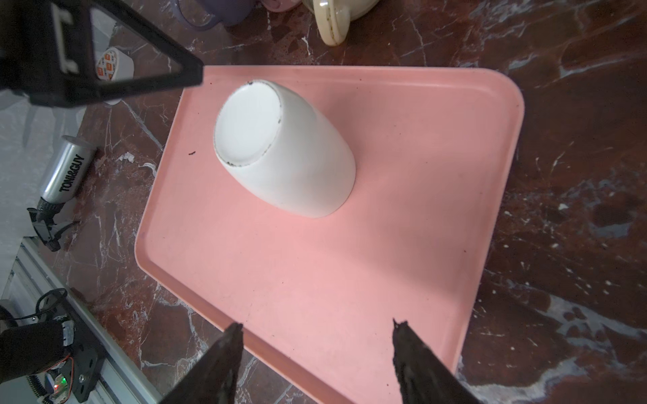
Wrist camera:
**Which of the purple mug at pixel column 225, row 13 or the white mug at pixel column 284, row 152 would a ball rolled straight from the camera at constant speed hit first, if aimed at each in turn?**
The white mug.

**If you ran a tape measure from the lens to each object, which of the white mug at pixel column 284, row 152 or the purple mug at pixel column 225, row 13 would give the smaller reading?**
The white mug.

